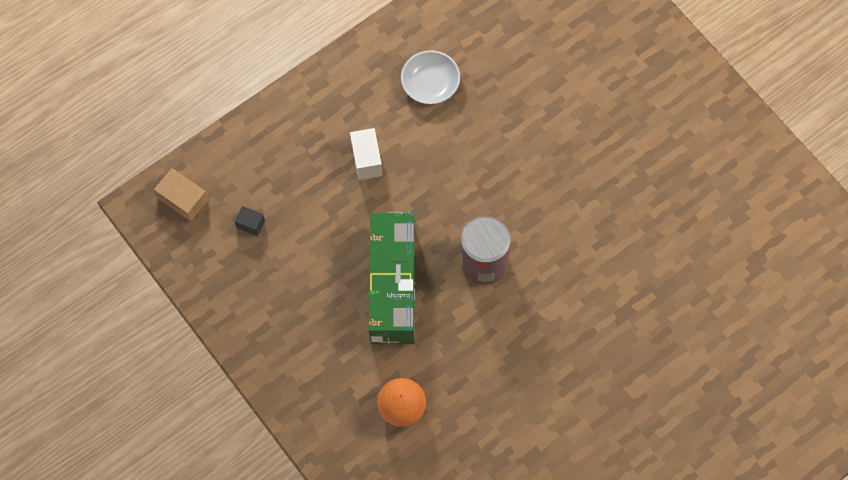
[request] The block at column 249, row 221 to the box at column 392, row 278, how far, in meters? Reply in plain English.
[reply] Straight-line distance, the block at column 249, row 221 to the box at column 392, row 278: 0.25 m.
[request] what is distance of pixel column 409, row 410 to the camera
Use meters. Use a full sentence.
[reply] From the lens, pixel column 409, row 410 is about 2.68 m away.
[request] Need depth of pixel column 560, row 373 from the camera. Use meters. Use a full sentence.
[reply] The camera is separated from pixel column 560, row 373 by 2.75 m.
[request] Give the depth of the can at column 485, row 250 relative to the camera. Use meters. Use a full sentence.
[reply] The image puts the can at column 485, row 250 at a depth of 2.71 m.
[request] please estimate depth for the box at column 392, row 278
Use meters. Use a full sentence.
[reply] Along the camera's viewing axis, the box at column 392, row 278 is 2.74 m out.
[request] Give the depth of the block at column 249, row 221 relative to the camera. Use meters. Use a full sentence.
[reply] The camera's distance to the block at column 249, row 221 comes out to 2.82 m.
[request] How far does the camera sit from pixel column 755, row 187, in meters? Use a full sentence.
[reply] Seen from the camera, pixel column 755, row 187 lies at a depth of 2.86 m.
